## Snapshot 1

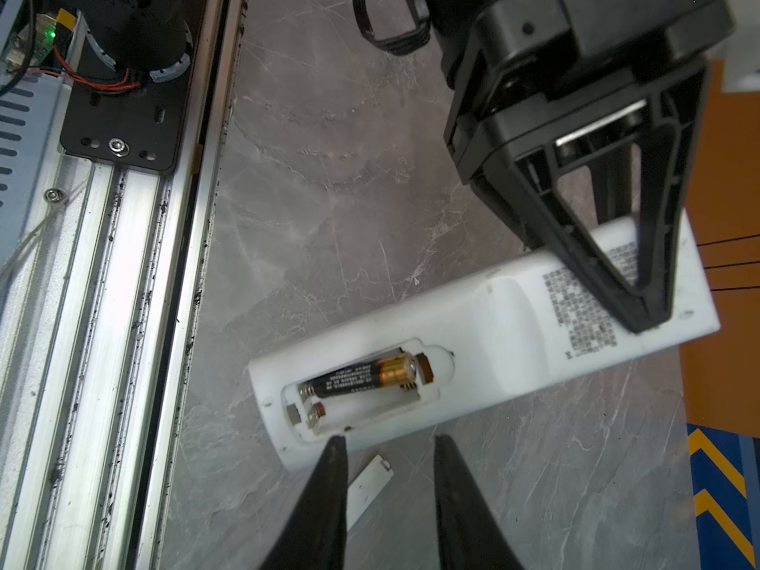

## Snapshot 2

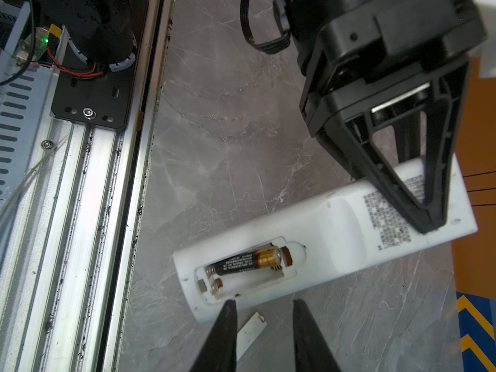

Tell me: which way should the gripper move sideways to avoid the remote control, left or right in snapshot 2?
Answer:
left
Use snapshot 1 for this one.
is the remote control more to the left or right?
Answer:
right
